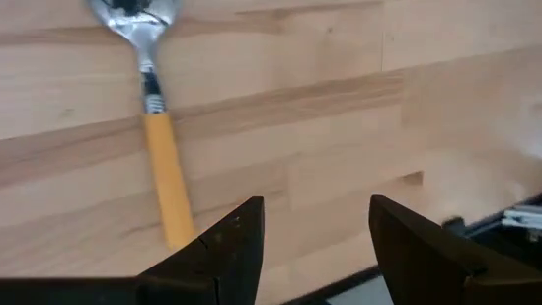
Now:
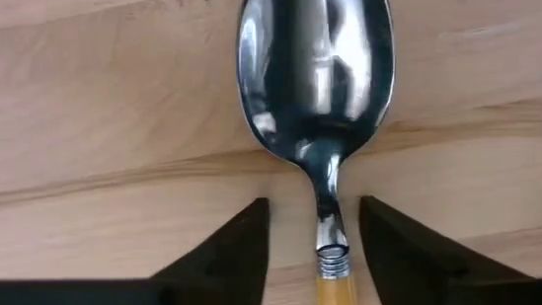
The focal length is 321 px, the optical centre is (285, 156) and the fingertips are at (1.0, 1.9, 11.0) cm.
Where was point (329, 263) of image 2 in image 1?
[152, 102]
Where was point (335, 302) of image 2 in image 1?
[156, 133]
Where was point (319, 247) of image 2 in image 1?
[144, 94]
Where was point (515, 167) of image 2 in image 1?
[259, 51]
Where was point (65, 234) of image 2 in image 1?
out of view
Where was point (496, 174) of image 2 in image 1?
[248, 54]
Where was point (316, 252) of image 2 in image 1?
[141, 95]
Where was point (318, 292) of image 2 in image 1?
[144, 127]
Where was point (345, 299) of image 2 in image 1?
[164, 131]
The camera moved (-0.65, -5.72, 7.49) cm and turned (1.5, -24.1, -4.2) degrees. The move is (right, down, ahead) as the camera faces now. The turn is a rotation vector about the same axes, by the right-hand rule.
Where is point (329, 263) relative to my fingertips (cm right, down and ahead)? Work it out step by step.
In image 1: (152, 102)
Lens distortion: small
Corrected for the turn = (152, 102) rotated by (-1.5, 24.1, 4.2) degrees = (298, 110)
Parallax in y = 110 - 263 = -153 px
Pixels from centre = 110 - 156 = -46 px
Depth = (focal length * move down - pixels from centre * move ahead) / parallax = (321 * (-5.72) - (-46) * 7.49) / (-153) = (-1836.12 - (-344.54)) / (-153) = -1491.58 / (-153) = 9.7 cm
Right of the camera = (x - centre x) * depth / focal length = (329 - 285) * 9.7 / 321 = 1.3 cm
Down from the camera = (y - centre y) * depth / focal length = (263 - 156) * 9.7 / 321 = 3.2 cm
From the fingertips = (right, down, depth) - fingertips = (1.3, 3.2, 9.7) - (1.0, 1.9, 11.0) = (0.3, 1.3, -1.3) cm
Between the fingers? yes
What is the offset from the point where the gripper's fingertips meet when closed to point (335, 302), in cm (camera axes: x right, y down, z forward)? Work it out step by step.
In image 1: (156, 133)
Lens distortion: small
Corrected for the turn = (156, 133) rotated by (-1.5, 24.1, 4.2) degrees = (299, 139)
Parallax in y = 139 - 302 = -163 px
Pixels from centre = 139 - 156 = -17 px
Depth = (focal length * move down - pixels from centre * move ahead) / parallax = (321 * (-5.72) - (-17) * 7.49) / (-163) = (-1836.12 - (-127.33)) / (-163) = -1708.79 / (-163) = 10.5 cm
Right of the camera = (x - centre x) * depth / focal length = (335 - 285) * 10.5 / 321 = 1.6 cm
Down from the camera = (y - centre y) * depth / focal length = (302 - 156) * 10.5 / 321 = 4.8 cm
From the fingertips = (right, down, depth) - fingertips = (1.6, 4.8, 10.5) - (1.0, 1.9, 11.0) = (0.6, 2.9, -0.5) cm
Between the fingers? no
